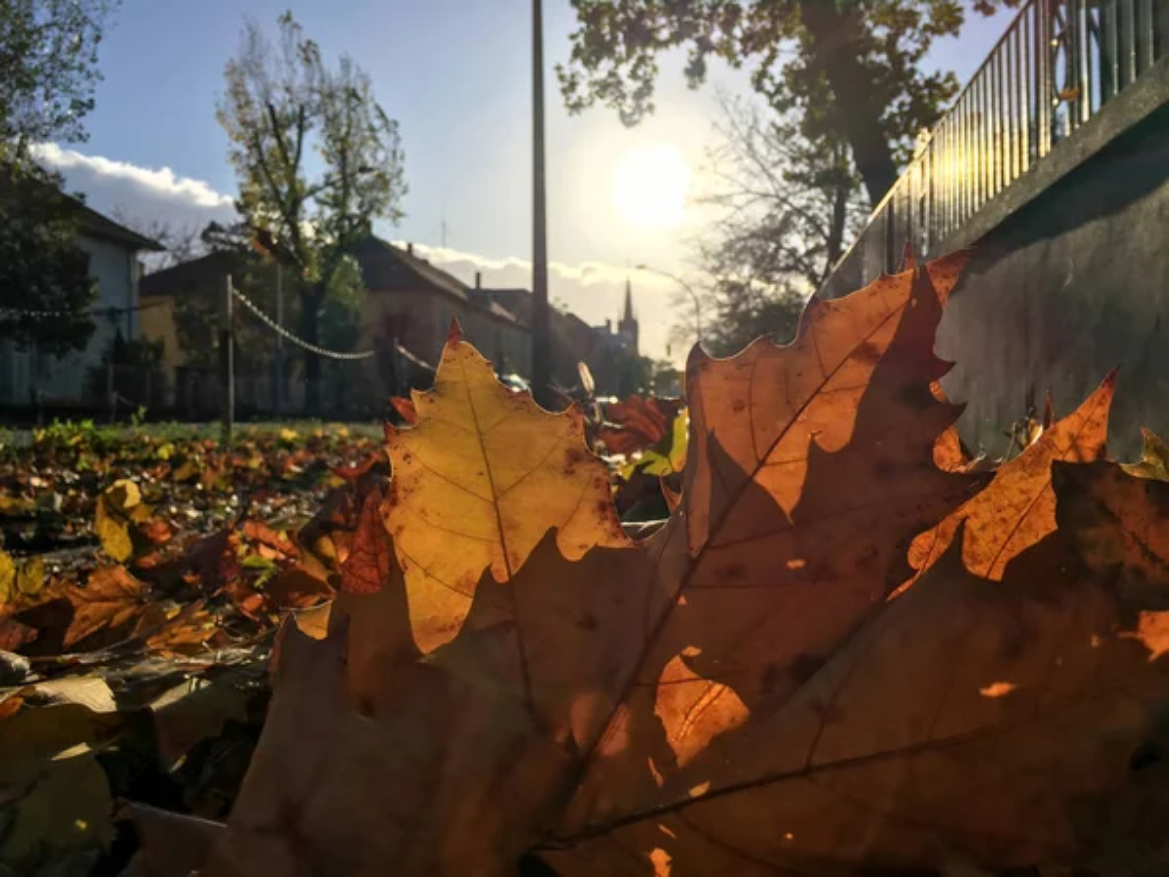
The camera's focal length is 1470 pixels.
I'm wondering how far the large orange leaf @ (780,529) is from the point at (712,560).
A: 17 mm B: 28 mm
A
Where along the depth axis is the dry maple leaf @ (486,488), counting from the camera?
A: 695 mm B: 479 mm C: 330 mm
C
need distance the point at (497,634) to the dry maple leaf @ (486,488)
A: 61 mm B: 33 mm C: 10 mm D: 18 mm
B
